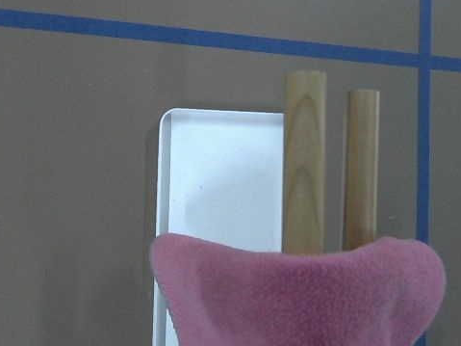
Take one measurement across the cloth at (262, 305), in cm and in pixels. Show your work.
Physical span ≈ 11.2 cm
Edges: (167, 305), (439, 305)
Span in the image = 439 - 167 = 272 px
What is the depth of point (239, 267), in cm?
14.9
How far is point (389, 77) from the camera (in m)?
0.318
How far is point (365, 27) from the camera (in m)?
0.314
